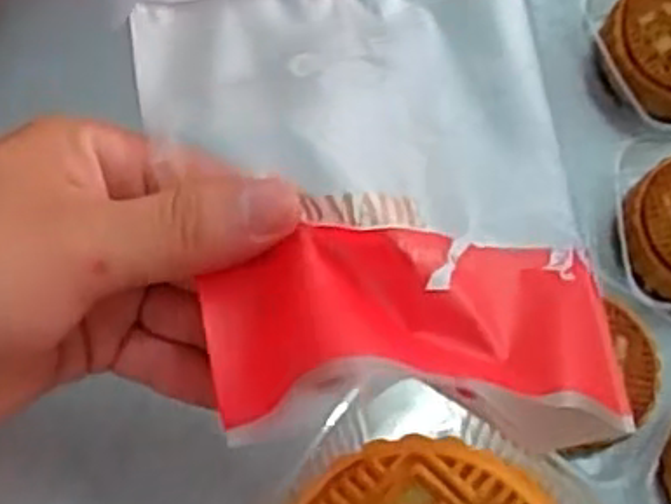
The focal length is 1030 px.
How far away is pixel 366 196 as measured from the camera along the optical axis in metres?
0.244

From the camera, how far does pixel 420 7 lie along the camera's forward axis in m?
0.288

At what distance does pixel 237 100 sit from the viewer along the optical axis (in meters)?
0.256

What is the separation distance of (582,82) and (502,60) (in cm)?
23.4

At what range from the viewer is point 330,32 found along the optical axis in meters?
0.272

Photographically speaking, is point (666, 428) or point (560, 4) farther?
point (560, 4)

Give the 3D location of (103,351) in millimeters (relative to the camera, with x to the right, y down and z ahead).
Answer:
(-63, 27, 277)

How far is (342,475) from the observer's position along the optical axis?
0.738 ft

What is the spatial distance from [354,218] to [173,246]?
0.043 meters

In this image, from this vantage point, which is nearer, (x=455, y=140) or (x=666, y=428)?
(x=455, y=140)

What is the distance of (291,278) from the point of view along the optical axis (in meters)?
0.249

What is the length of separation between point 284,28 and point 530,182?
0.076 m

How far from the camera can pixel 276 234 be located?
9.53 inches

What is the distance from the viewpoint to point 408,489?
0.739ft

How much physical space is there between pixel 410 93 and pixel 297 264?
0.184 ft

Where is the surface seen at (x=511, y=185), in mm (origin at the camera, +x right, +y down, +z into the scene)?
(46, -17, 270)

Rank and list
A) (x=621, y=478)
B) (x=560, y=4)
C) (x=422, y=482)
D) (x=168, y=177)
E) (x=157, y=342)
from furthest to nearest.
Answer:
(x=560, y=4) > (x=621, y=478) > (x=157, y=342) > (x=168, y=177) > (x=422, y=482)

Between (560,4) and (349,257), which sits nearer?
(349,257)

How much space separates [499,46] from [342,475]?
0.131 metres

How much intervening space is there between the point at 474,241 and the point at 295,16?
0.252ft

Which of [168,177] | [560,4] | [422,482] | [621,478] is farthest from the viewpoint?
[560,4]

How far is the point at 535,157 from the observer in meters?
0.278

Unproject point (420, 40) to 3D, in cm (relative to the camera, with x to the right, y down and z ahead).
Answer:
(2.3, -5.7, 28.1)
